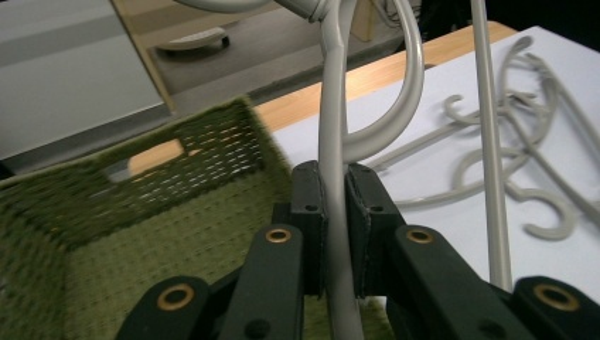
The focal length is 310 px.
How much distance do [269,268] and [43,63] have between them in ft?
4.657

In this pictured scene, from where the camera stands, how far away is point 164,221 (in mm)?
371

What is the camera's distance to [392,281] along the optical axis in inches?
2.94

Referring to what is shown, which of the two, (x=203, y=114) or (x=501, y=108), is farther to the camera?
(x=501, y=108)

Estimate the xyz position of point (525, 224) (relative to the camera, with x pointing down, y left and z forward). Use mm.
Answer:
(61, -252, 341)

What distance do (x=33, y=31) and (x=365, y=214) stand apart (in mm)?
1391

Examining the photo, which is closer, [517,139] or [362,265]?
[362,265]

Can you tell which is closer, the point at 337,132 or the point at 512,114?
the point at 337,132

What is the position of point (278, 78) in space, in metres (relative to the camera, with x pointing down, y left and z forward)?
(-0.476, 0.116, 1.600)

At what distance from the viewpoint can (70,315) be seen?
1.014 feet

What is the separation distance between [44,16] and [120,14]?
0.226 meters

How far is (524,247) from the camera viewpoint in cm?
32.7

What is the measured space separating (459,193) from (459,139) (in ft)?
0.329

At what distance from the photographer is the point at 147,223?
37.2 centimetres

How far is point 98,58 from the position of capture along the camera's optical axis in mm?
1164

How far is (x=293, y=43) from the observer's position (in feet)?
5.979

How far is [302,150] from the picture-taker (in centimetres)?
43.8

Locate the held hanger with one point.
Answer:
(330, 142)
